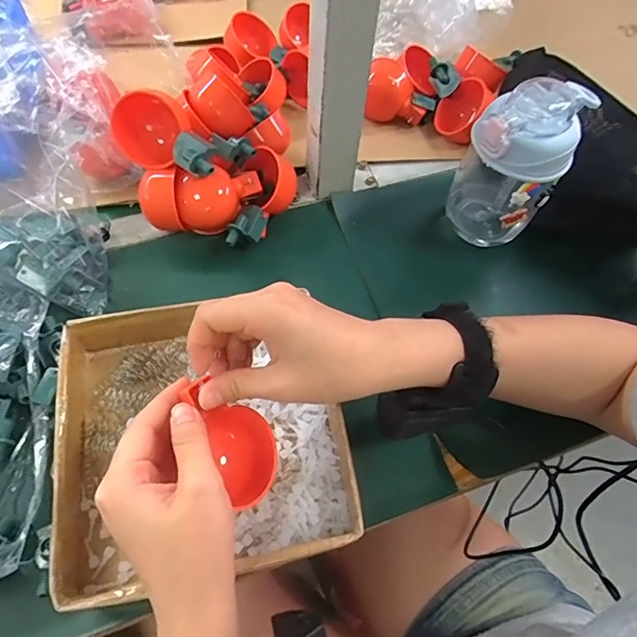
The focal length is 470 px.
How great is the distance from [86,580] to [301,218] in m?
0.346

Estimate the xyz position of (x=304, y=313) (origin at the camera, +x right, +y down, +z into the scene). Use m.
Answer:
(-0.008, -0.003, 0.264)

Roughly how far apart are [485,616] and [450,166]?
452mm

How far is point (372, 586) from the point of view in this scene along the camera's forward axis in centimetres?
52.3

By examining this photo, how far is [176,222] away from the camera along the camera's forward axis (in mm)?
424

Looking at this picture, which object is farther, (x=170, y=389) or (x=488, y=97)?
(x=488, y=97)

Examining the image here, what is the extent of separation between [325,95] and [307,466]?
0.293 meters

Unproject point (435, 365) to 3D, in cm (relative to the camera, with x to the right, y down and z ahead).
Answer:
(7.1, 2.8, 28.4)

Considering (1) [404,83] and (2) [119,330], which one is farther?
(1) [404,83]

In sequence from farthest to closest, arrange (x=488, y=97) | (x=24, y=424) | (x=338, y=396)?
(x=488, y=97)
(x=24, y=424)
(x=338, y=396)

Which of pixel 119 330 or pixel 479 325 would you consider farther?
pixel 119 330

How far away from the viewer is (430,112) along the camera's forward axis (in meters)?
0.527

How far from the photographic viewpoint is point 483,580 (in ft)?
1.513

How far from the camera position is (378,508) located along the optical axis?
1.142ft

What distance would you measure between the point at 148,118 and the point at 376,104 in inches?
9.93

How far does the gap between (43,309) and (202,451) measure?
0.710ft

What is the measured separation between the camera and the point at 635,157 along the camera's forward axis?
42.1 centimetres

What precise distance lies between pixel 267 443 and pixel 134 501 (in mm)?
107

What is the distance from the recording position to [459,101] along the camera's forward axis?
1.704 feet

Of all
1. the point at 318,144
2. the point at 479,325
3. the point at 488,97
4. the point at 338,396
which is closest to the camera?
the point at 338,396

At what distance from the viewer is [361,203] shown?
48.7 centimetres

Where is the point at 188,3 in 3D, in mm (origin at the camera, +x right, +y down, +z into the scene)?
(-183, -444, 647)

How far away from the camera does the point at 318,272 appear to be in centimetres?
44.9
